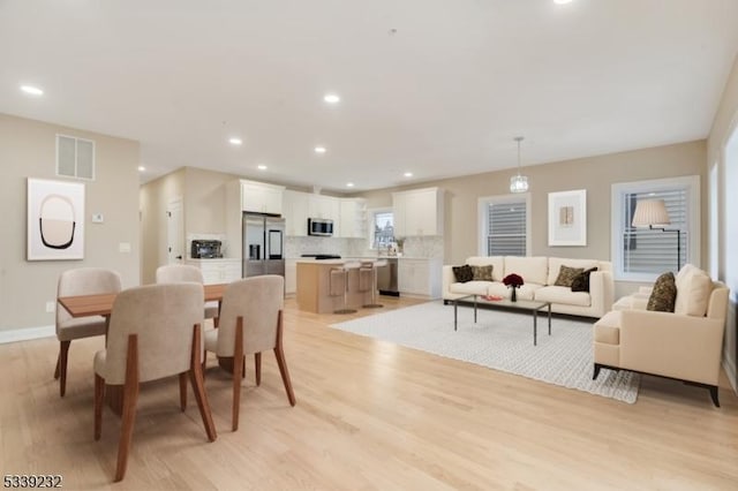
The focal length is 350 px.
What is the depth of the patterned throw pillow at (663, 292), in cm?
286.7
